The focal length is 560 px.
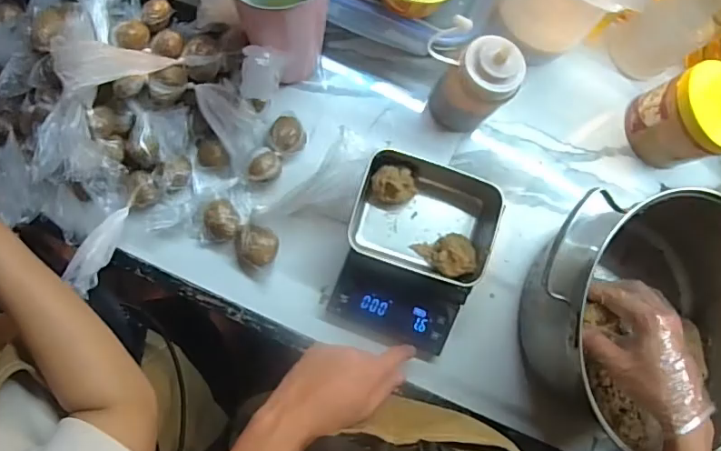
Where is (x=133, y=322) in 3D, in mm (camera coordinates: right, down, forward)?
(-241, 95, 551)

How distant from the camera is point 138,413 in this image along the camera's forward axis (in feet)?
1.226

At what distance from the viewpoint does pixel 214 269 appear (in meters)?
0.582

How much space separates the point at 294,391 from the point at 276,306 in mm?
131

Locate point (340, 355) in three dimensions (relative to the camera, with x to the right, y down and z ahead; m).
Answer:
(-0.018, 0.117, 0.499)

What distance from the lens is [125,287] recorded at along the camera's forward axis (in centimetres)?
135.9

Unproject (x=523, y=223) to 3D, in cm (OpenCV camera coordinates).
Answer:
(18.3, -0.6, 61.3)

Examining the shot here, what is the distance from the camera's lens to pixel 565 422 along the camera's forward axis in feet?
1.948

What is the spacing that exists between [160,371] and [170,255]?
132 mm

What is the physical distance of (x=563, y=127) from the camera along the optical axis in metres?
0.630

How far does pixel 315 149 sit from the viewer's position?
0.593 m

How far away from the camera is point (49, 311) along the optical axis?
33.3cm

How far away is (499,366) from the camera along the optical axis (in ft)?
1.975

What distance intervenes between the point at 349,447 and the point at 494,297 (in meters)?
0.256

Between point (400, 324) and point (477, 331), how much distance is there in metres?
0.093

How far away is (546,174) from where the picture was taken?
618 mm
